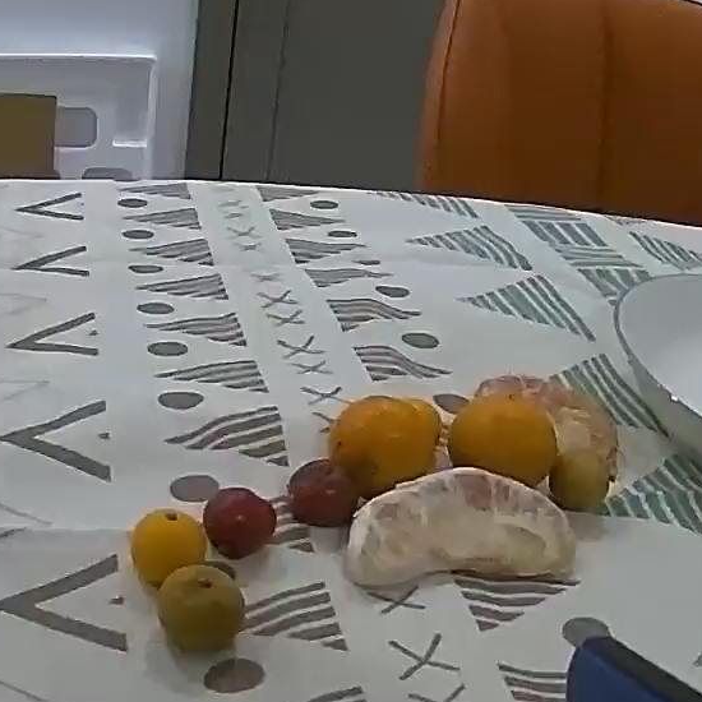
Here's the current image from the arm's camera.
Q: If you're looking at the small dark red fruit located at [322, 492] in the image and want to look at the brownish fruit located at [202, 606] next, which way do you shift your gaze, right or left?
A) left B) right
A: A)
Q: After turning this image a quarter turn counterclockwise, is the brownish fruit located at [202, 606] above or below the small dark red fruit located at [322, 492]?
A) above B) below
A: B)
Q: If the screen darkens row by row starting at the bottom, which of the brownish fruit located at [202, 606] or the small dark red fruit located at [322, 492] goes dark first?
A) the brownish fruit B) the small dark red fruit
A: A)
